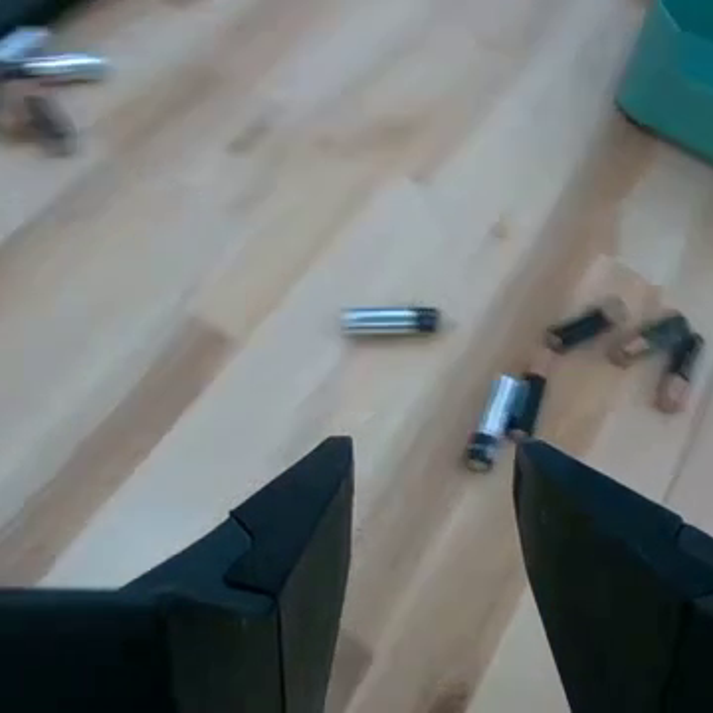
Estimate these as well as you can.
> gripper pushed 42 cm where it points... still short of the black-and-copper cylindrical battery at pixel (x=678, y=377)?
No.
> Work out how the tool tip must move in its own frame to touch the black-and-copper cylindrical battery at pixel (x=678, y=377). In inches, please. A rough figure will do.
Right 6 in, down 3 in, forward 9 in.
